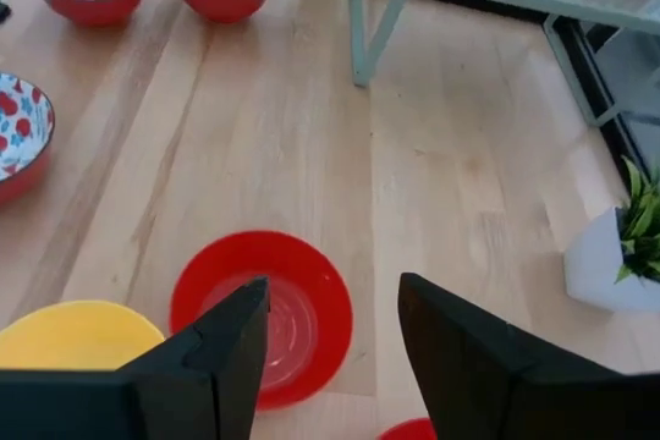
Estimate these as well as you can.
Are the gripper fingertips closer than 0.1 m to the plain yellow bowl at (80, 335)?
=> no
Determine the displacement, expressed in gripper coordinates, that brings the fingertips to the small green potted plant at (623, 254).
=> right by 0.241 m, down by 0.071 m and forward by 0.173 m
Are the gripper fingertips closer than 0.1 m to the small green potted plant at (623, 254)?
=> no
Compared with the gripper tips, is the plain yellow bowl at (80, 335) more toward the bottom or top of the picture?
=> bottom
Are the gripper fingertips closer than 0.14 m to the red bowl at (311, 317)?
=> no
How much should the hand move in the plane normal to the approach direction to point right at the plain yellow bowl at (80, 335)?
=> left by 0.146 m and down by 0.099 m
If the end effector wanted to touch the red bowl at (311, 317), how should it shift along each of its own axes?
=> right by 0.003 m, down by 0.115 m and forward by 0.157 m
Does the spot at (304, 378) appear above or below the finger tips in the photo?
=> below
